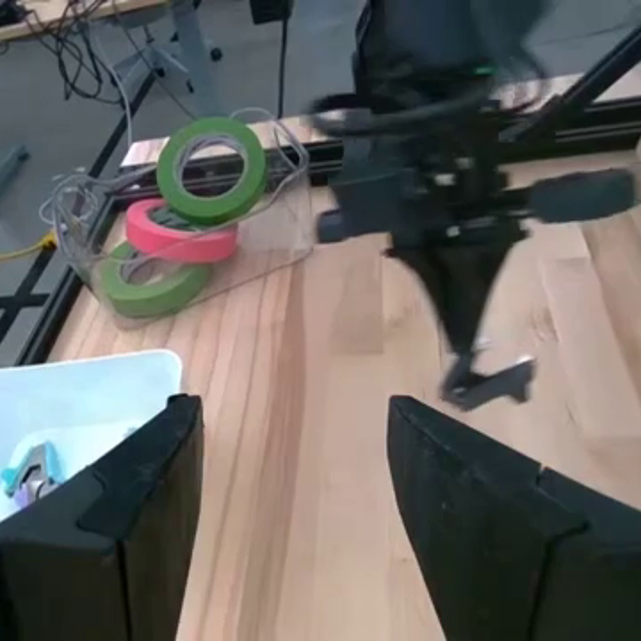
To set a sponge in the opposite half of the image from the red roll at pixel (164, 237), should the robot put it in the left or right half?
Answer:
right
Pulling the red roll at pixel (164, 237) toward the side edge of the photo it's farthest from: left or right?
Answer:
right
